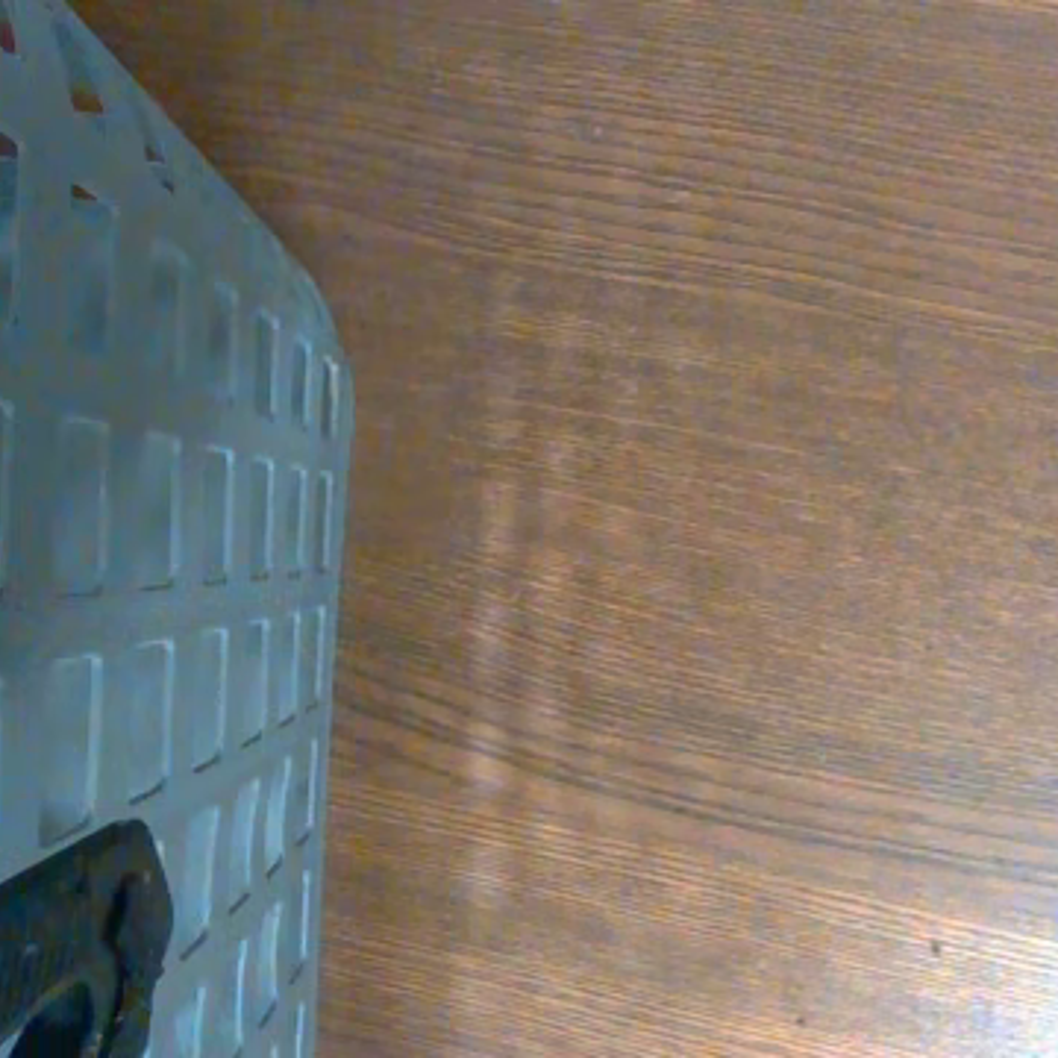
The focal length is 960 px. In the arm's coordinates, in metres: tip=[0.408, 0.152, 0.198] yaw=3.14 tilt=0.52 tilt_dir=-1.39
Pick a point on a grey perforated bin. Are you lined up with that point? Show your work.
Grey perforated bin: at (27, 383)
Spot straight below the gripper: (708, 672)
Offset right in the picture ≈ -0.095 m
Offset up in the picture ≈ 0.058 m
Picture right, in the arm's axes = (cos(yaw), sin(yaw)) = (cos(3.14), sin(3.14)) = (-1.000, 0.002)
Picture up, in the arm's axes = (-sin(yaw), cos(yaw)) = (-0.002, -1.000)
Move = offset right · picture right + offset up · picture up = -0.095 · (-1.000, 0.002) + 0.058 · (-0.002, -1.000) = (0.095, -0.058) m
Goal = tip + move = (0.408, 0.152) + (0.095, -0.058) = (0.503, 0.094) m
Distance to move = √(0.095² + (-0.058)²) = 0.111 m
Lined up (within 0.02 m)? 0.111 ≥ 0.02, so no
